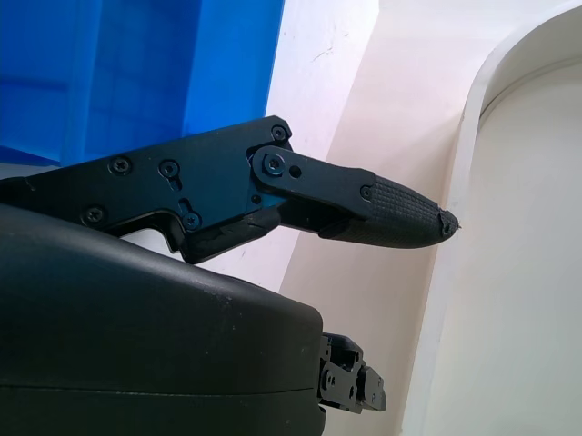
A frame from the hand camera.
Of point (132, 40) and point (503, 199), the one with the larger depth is point (503, 199).
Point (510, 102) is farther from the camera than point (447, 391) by 12.8 centimeters.
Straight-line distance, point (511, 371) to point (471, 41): 70.1 centimeters.
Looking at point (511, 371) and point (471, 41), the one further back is point (471, 41).
